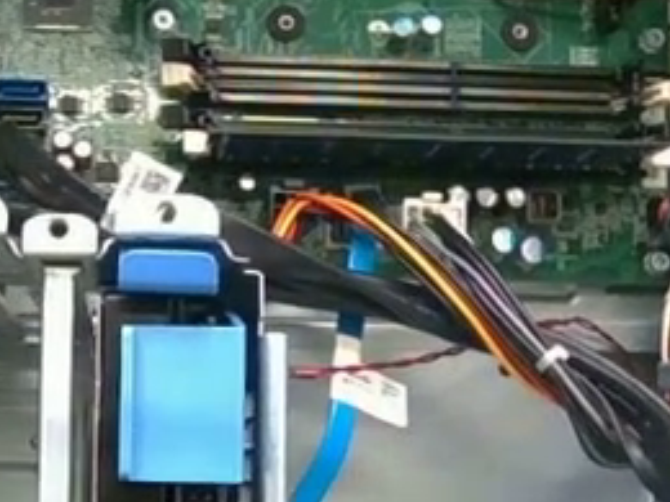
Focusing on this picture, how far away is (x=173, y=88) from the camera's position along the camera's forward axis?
1.001 feet

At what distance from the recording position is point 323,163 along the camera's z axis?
31.3cm

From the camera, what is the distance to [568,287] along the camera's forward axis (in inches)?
13.43

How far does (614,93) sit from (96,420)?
0.750 ft

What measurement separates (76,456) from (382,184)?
0.173m

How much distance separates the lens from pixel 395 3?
343 millimetres

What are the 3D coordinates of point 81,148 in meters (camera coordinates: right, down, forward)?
(-0.076, -0.031, 0.302)

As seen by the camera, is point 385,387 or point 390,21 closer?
point 385,387

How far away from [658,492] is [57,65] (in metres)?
0.209

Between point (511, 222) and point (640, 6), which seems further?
point (640, 6)

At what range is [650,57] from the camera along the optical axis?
357 mm

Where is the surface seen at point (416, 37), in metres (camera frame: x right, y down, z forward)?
(0.024, -0.067, 0.341)

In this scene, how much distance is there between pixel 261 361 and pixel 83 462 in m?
0.036

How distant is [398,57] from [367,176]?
43 mm

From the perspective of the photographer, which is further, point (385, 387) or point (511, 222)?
point (511, 222)

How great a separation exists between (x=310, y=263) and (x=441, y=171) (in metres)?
0.084

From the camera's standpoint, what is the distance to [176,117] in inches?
12.07

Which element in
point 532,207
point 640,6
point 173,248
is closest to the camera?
point 173,248

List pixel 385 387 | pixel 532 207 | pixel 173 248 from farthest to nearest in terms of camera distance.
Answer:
pixel 532 207, pixel 385 387, pixel 173 248

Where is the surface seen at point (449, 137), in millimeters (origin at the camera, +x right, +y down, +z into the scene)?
(31, -31, 304)

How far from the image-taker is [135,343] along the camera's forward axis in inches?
6.54

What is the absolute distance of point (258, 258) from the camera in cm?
25.0

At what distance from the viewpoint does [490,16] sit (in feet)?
1.143
